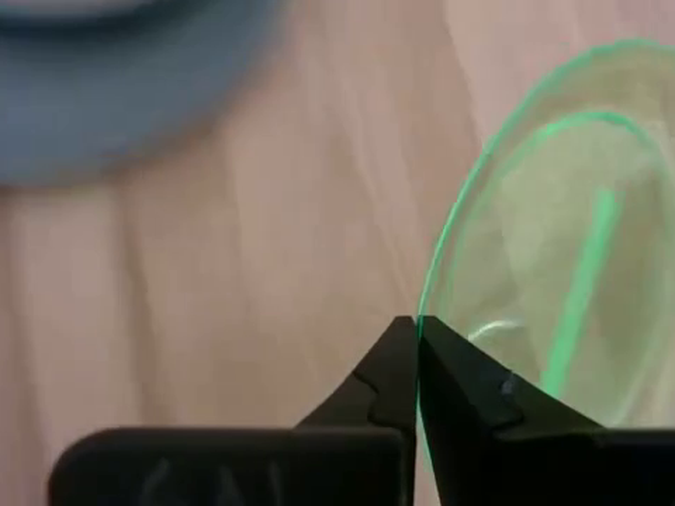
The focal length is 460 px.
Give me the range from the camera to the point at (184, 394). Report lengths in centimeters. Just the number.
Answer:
19.3
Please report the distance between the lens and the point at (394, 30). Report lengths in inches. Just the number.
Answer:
9.2
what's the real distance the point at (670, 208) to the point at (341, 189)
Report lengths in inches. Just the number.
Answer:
7.7
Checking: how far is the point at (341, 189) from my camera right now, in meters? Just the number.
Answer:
0.217
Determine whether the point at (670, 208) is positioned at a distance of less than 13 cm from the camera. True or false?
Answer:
false
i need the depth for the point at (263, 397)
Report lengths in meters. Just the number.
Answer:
0.198
